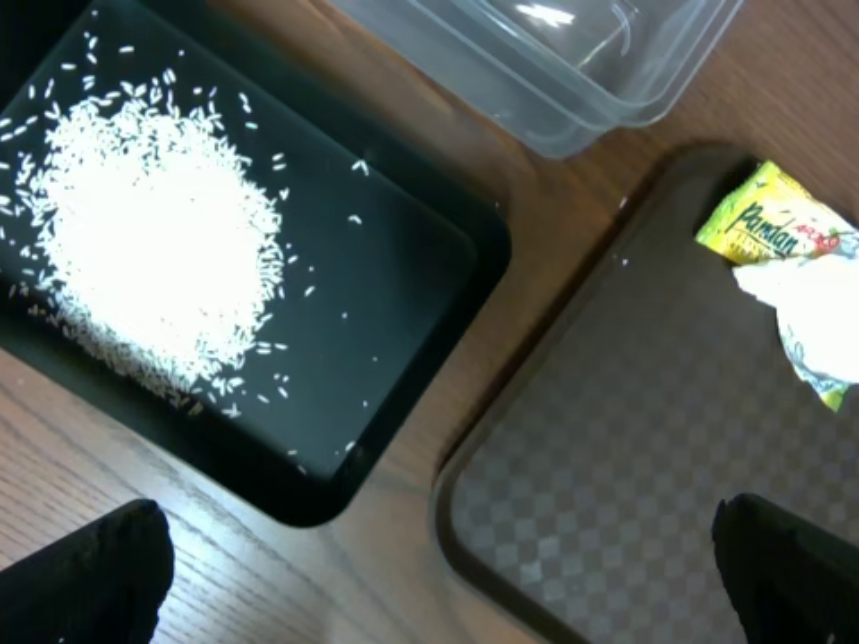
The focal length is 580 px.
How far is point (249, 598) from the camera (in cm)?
31.2
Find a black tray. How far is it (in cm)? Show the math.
Position in the image: (401, 271)
Endpoints: (69, 389), (278, 52)
Apparent span = sqrt((278 - 69)^2 + (389 - 52)^2) = 397 px
Physical span: about 20.7 cm
Depth = focal length * physical span / apparent span = 580 * 20.7 / 397 = 30.2 cm
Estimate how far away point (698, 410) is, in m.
0.344
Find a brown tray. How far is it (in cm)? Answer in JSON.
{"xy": [655, 417], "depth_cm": 34.0}
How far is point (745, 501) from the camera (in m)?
0.088
